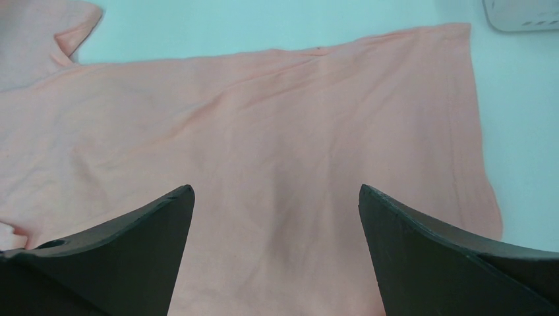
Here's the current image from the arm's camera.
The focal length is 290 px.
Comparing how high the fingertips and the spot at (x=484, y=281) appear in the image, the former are higher.
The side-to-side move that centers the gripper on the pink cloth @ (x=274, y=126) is 2 millimeters to the left.
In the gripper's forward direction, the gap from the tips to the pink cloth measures 106 millimeters.
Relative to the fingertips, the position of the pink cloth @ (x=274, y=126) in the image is higher.
